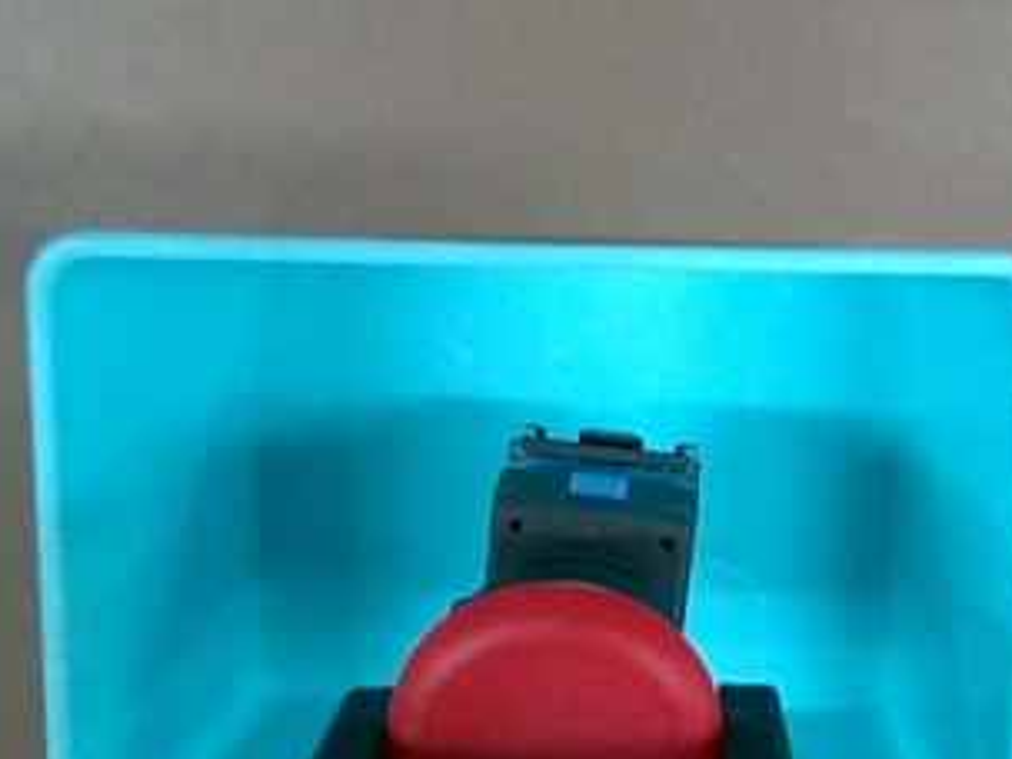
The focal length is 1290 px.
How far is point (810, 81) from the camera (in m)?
0.25
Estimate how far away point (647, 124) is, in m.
0.25
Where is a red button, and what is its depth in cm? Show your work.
Pixel: (554, 717)
Edges: (391, 747), (720, 747)
Span in pixels = 720 - 391 = 329 px
Actual span: about 3.8 cm
Depth = focal length * actual span / span in pixels = 1290 * 3.8 / 329 = 14.9 cm
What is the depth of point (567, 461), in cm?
20.4
